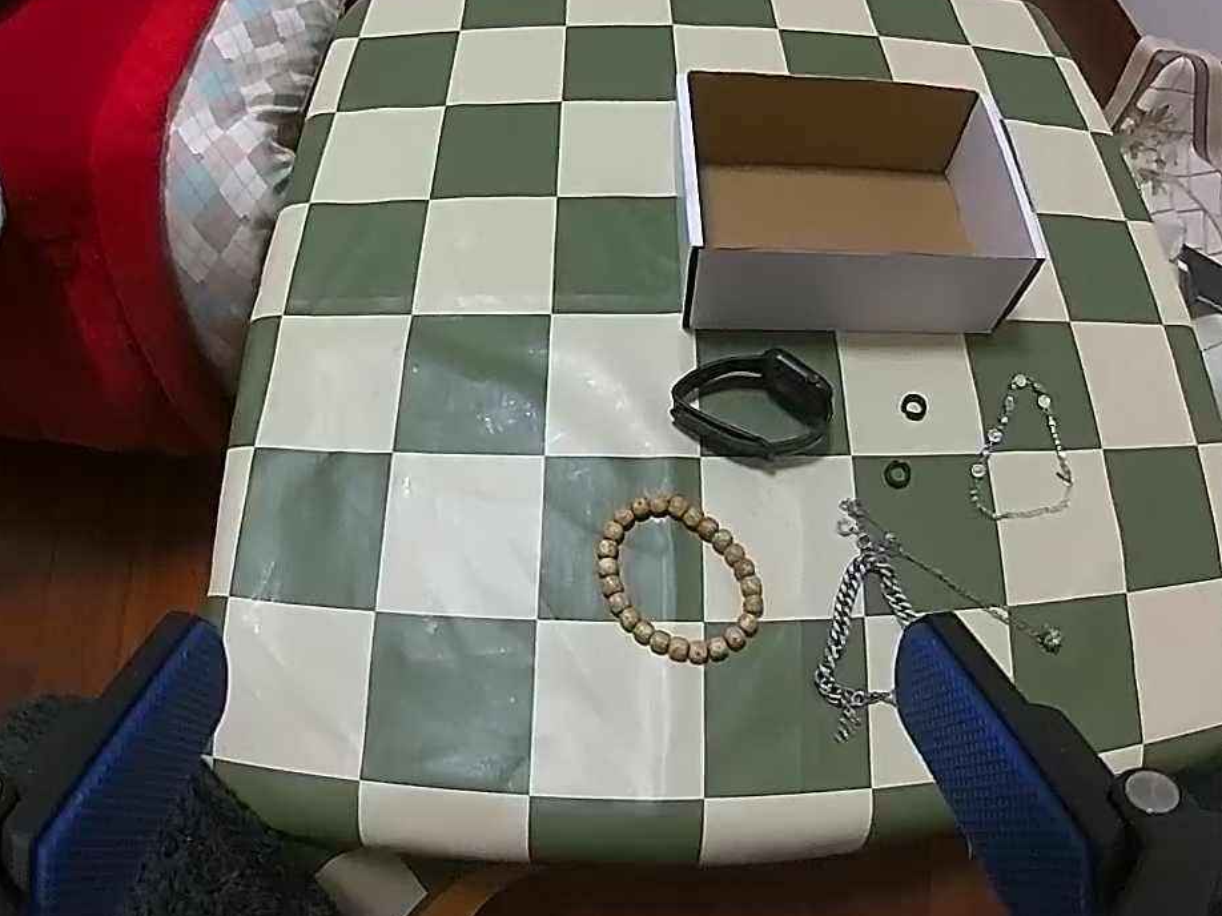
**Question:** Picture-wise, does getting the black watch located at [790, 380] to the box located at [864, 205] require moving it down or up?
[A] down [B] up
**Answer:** B

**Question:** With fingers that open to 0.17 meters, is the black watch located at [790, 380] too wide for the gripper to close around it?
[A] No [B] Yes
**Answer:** A

